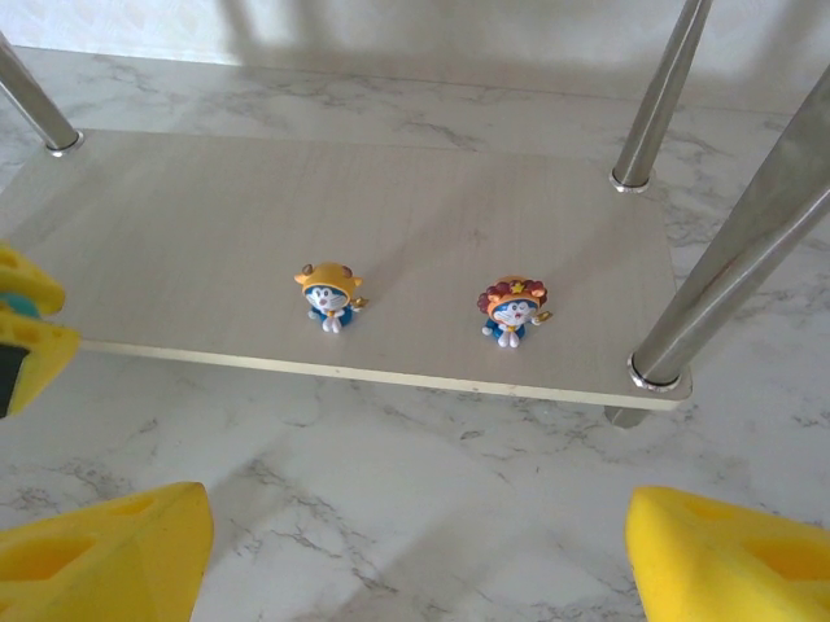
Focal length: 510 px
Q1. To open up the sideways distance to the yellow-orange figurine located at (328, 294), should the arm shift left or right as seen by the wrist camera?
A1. right

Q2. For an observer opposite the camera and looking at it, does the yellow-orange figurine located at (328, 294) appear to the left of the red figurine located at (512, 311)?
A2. no

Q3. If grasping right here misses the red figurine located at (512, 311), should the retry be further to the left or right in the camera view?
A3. right

